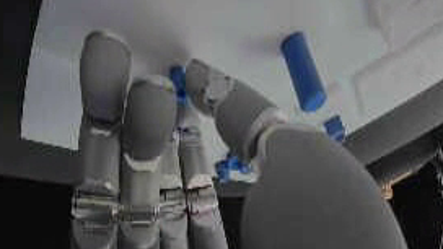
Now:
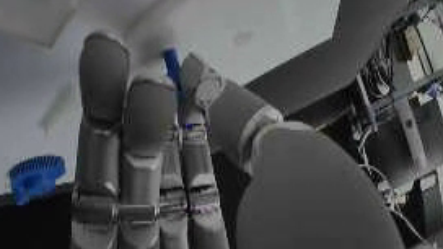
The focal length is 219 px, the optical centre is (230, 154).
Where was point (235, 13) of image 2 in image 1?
[422, 56]
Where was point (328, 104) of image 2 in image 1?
[417, 149]
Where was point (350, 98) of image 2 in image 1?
[438, 141]
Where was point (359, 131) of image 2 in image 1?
out of view
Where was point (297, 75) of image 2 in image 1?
[420, 106]
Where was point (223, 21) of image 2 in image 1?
[416, 60]
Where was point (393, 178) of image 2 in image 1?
out of view
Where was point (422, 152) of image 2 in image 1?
out of view
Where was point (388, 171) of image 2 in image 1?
out of view
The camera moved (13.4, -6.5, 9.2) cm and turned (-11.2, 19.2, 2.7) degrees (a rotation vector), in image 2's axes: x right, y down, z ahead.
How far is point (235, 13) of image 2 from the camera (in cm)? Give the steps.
Match in image 1: (422, 56)
Lens distortion: too large to triangulate
Depth ≈ 12.0 cm
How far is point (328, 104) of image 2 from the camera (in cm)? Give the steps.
Match in image 1: (417, 149)
Lens distortion: too large to triangulate
Depth ≈ 129.0 cm
